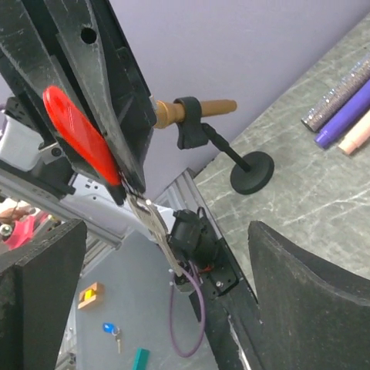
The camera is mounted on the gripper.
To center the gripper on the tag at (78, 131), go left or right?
left

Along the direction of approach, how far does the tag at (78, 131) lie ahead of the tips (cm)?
Estimated 0.8 cm.

